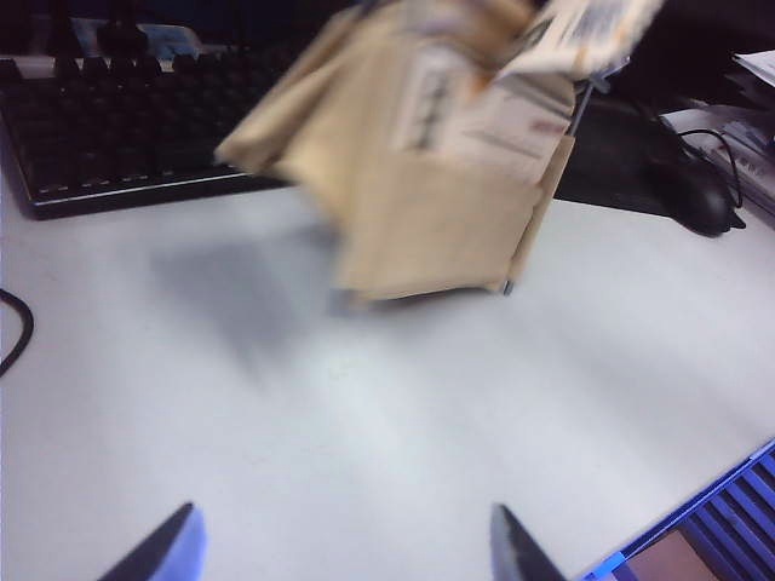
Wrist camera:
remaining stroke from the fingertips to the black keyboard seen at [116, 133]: 12.1 in
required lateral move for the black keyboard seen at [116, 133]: left
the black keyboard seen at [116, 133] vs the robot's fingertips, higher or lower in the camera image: higher
